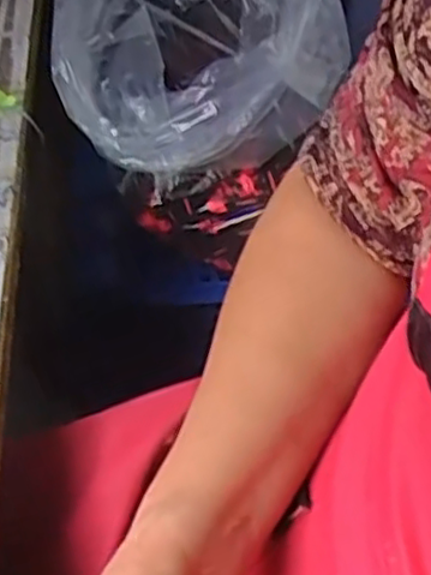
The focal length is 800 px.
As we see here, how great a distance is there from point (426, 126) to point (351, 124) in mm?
68

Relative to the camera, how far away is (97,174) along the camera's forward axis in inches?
36.16

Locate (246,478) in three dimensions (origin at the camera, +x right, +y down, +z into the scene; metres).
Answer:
(0.013, 0.081, 0.331)

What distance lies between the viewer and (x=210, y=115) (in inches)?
26.73

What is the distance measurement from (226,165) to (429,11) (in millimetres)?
464

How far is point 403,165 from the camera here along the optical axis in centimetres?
32.1

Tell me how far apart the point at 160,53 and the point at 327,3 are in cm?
15.3

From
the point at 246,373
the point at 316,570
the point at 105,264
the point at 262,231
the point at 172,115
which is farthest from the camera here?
the point at 105,264

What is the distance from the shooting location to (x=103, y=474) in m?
0.482

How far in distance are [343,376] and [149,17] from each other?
1.630 feet

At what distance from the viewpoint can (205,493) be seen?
0.318m

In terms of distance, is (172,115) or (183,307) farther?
(183,307)

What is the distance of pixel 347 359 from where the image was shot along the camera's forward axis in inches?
14.79

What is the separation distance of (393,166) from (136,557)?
0.186 meters

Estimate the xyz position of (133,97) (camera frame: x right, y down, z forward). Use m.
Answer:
(-0.069, -0.162, 0.726)

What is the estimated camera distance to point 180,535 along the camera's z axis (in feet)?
1.001

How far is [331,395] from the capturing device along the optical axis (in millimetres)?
367

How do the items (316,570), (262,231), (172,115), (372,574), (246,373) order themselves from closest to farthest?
(372,574), (316,570), (246,373), (262,231), (172,115)

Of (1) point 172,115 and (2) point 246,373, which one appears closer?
(2) point 246,373

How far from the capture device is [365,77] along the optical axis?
351mm

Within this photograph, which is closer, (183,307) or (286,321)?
(286,321)

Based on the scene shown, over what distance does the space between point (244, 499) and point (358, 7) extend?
3.360 feet

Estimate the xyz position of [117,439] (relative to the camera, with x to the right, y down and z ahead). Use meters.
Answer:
(-0.061, 0.096, 0.498)
